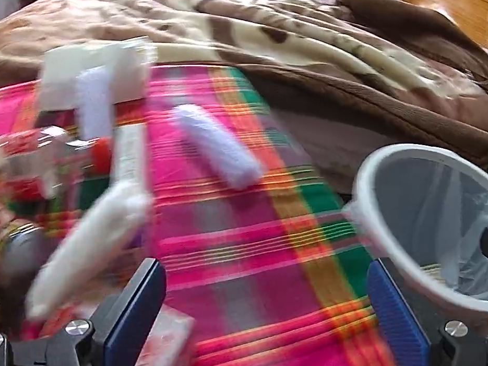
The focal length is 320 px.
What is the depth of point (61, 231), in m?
0.211
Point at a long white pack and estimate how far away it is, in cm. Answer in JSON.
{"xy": [87, 236], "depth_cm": 14.7}
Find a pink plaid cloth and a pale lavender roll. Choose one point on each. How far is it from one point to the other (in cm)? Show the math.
Pink plaid cloth: pixel (270, 246), depth ≈ 23.8 cm
Pale lavender roll: pixel (218, 147), depth ≈ 27.1 cm
Gap across the image ≈ 8.9 cm
Depth gap = 27.1 - 23.8 = 3.3 cm
Straight-line distance = √(gap across the image² + depth gap²) = √(8.9² + 3.3²) = 9.5 cm
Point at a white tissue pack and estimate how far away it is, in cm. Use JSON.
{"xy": [93, 69], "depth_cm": 29.7}
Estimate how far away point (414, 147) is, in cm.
37.5
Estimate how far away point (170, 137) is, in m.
0.315
